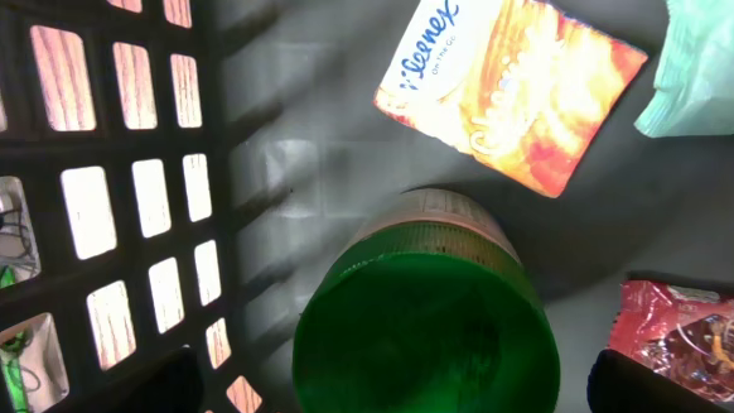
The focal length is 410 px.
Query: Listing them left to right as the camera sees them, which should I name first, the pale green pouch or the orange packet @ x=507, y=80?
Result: the orange packet
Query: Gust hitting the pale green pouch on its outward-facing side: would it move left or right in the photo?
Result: left
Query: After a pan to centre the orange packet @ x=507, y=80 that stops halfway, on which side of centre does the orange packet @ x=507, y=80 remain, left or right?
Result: right
